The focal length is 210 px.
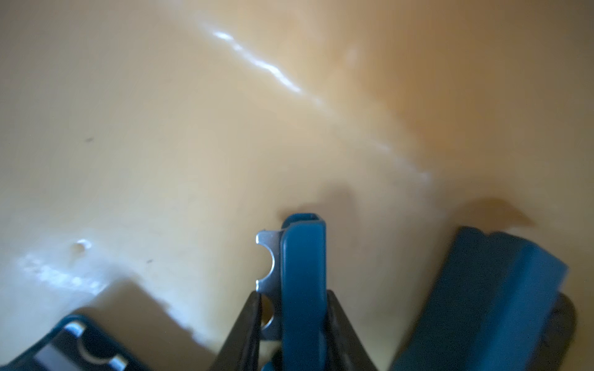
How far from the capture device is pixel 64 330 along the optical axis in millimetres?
84

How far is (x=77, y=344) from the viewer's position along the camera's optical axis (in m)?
0.084

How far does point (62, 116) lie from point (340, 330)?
0.129 metres

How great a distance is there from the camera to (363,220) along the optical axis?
0.356 ft

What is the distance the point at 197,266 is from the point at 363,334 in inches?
3.54

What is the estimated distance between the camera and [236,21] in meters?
0.088

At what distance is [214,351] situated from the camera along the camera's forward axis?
0.315ft

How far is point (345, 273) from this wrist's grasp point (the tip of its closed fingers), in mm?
30

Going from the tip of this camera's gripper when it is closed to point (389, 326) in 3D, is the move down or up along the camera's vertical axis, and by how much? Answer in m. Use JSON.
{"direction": "down", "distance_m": 0.021}

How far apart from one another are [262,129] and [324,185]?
0.127 feet

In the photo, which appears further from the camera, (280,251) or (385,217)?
(385,217)

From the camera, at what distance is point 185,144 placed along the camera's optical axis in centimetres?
9.0

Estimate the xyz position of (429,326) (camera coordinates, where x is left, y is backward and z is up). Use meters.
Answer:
(-0.071, -0.109, -0.069)

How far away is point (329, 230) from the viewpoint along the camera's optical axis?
105 millimetres

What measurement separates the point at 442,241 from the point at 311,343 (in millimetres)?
91

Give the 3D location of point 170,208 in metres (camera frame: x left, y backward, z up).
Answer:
(0.053, -0.090, -0.010)

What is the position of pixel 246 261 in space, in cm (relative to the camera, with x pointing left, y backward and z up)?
(2.2, -9.7, -3.3)

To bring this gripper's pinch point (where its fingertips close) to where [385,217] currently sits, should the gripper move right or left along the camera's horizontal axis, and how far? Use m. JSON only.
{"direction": "right", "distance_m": 0.048}

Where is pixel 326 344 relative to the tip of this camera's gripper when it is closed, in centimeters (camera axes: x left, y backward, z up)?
(-1.2, 1.9, -0.4)

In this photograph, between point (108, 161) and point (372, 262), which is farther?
point (372, 262)

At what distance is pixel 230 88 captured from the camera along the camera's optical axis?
0.091 m

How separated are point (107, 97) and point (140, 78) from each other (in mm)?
15

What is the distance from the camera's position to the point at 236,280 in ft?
0.316

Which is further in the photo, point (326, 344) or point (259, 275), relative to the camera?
point (259, 275)

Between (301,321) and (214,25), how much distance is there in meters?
0.115
